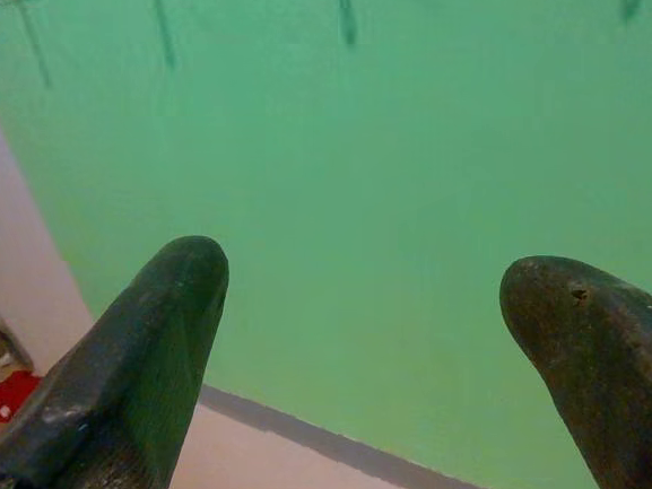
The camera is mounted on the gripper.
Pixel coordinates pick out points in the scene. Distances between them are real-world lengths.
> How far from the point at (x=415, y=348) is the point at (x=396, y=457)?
The distance is about 11.6cm.
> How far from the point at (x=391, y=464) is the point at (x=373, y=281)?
The distance is about 16.3cm.
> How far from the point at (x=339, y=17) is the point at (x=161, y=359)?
The distance is about 16.0cm.
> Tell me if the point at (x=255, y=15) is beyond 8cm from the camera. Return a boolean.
True
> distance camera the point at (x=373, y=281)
Estimated at 23.8cm.
